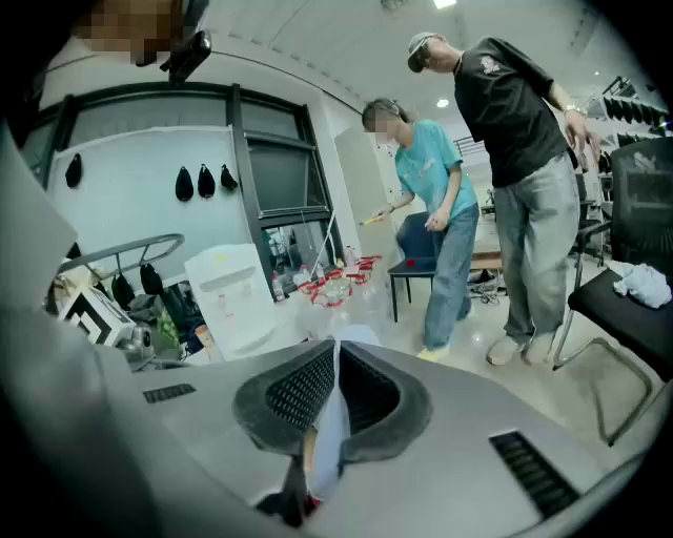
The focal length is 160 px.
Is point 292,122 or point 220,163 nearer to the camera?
point 220,163

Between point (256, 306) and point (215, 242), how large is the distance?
2.446 ft

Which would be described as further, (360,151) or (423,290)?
(423,290)

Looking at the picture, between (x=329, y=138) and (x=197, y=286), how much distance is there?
1.829 metres

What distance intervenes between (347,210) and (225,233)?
1.150m

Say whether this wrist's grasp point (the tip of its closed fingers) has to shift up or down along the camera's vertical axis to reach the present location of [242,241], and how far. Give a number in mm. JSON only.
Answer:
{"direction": "up", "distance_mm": 231}

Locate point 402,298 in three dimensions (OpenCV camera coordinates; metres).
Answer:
(0.639, 0.350, 1.483)

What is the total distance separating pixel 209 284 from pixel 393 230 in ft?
4.456

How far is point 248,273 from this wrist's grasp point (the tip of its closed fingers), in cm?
63.6

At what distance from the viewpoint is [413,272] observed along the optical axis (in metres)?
1.011

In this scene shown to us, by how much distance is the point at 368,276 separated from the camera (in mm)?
951

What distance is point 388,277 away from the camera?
1.193 metres

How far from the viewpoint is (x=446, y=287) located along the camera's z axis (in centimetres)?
66.4

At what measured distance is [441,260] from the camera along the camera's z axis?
27.37 inches

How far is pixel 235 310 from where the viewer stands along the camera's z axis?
23.13 inches

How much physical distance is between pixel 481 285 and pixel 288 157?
7.276 ft

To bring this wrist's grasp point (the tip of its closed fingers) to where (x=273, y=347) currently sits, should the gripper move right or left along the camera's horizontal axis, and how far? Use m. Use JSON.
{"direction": "left", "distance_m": 0.287}

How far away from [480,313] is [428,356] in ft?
1.909

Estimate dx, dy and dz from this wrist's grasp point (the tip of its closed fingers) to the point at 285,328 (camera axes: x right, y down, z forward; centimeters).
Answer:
(-33.1, 37.3, 86.9)

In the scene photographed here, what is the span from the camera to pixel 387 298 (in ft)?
3.141

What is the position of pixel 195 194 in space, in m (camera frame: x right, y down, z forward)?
(-1.050, -0.507, 0.893)

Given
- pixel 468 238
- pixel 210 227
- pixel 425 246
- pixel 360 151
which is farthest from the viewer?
pixel 360 151

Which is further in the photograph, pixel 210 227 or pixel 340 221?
pixel 340 221

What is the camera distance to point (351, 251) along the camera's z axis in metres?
1.550

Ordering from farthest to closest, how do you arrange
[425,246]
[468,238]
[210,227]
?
[425,246]
[210,227]
[468,238]

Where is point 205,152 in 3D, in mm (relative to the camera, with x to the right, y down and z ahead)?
(-1060, -893, 909)

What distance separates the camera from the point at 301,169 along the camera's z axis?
5.416 feet
